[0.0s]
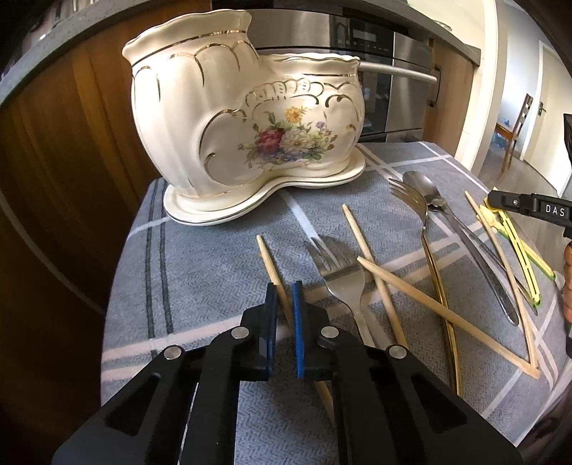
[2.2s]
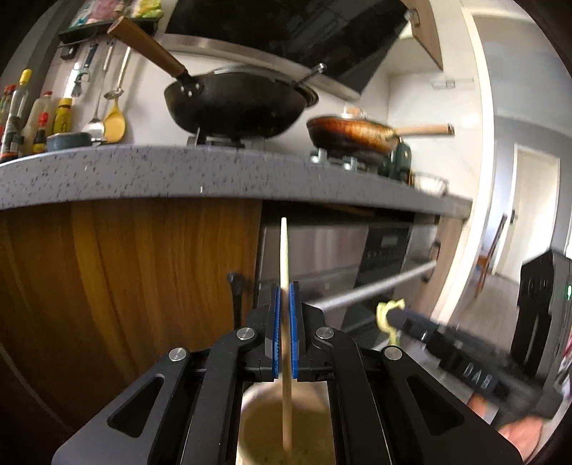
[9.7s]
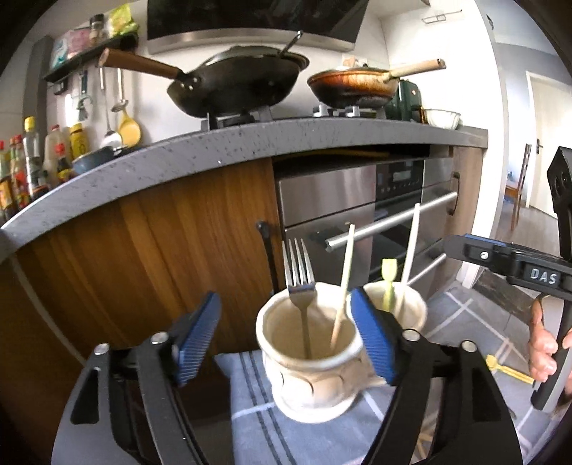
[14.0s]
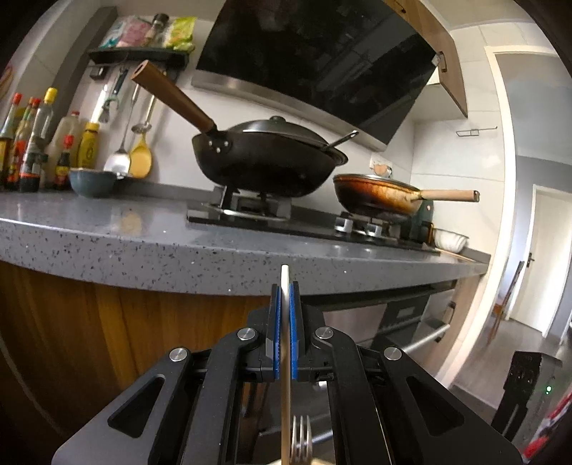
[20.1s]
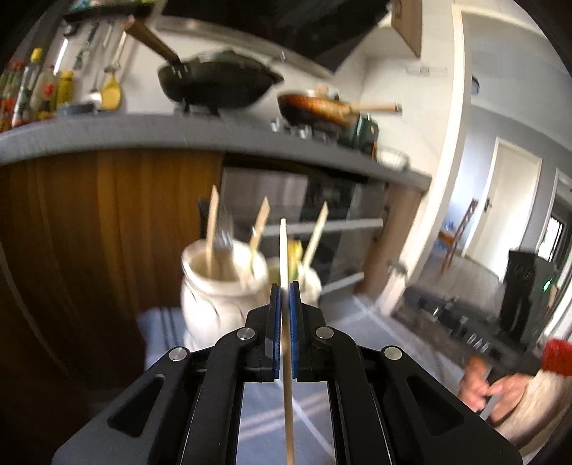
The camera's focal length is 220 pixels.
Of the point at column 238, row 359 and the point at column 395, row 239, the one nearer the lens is the point at column 238, row 359.
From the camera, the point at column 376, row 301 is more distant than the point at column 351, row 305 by 80.3cm.
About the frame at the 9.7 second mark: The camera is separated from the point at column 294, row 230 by 35.0cm.
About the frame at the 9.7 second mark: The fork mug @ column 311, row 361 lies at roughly 12.4cm from the camera.
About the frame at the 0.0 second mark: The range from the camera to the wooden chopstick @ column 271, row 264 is 14.3cm.
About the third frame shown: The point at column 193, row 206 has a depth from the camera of 26.6cm.
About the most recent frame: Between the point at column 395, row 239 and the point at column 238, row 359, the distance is 103.7cm.
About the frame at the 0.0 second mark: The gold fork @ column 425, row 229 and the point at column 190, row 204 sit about 18.9cm from each other.
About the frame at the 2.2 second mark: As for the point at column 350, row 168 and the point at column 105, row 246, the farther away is the point at column 350, row 168.
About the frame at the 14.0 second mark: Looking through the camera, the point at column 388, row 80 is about 65.7cm away.
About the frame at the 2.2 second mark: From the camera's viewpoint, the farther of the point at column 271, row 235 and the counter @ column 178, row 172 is the point at column 271, row 235.
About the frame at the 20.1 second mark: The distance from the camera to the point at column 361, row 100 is 117.2cm.
